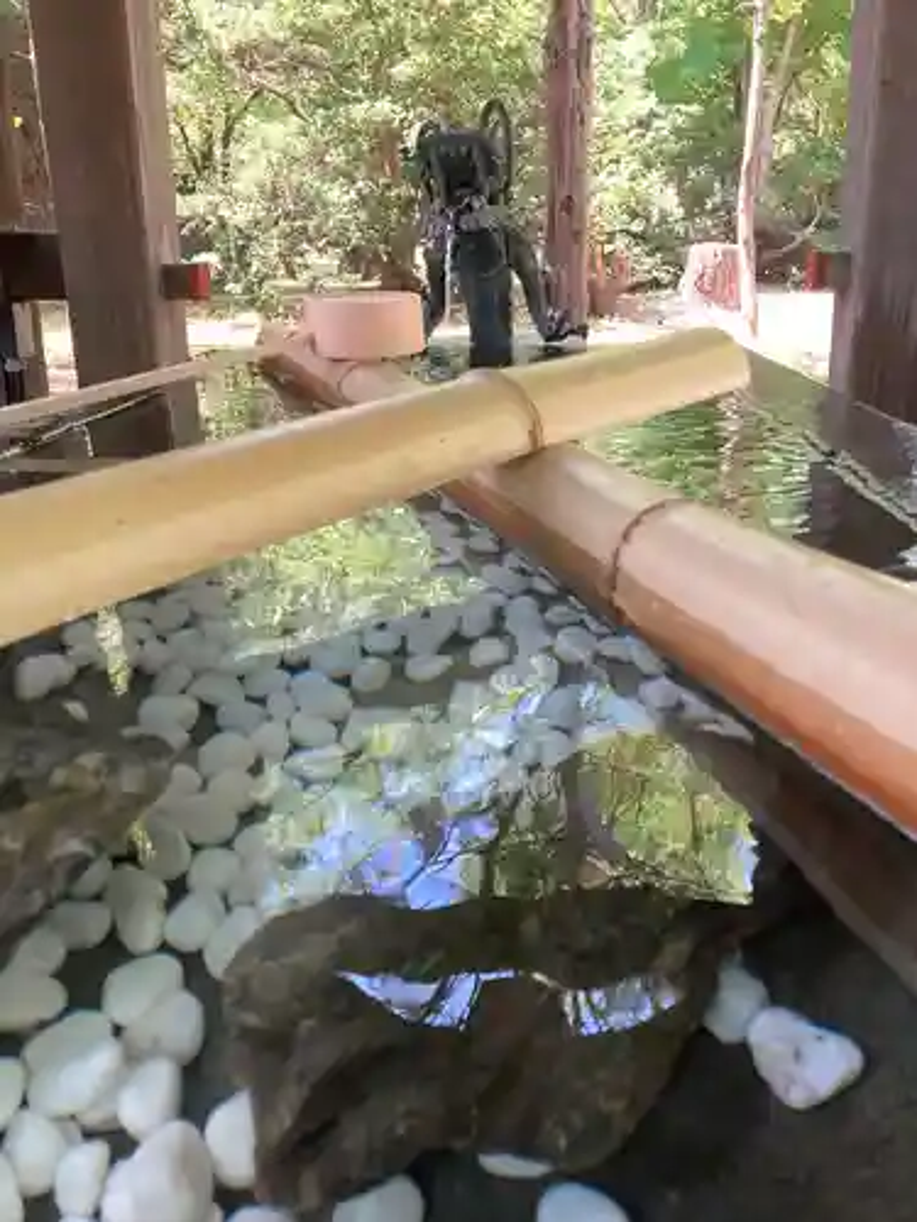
Between the submerged rock at <460, 1030> and the dark metal statue at <478, 235>, the distance is 4.8ft.
Between the submerged rock at <460, 1030> and the dark metal statue, the one lying at greater depth is the dark metal statue.
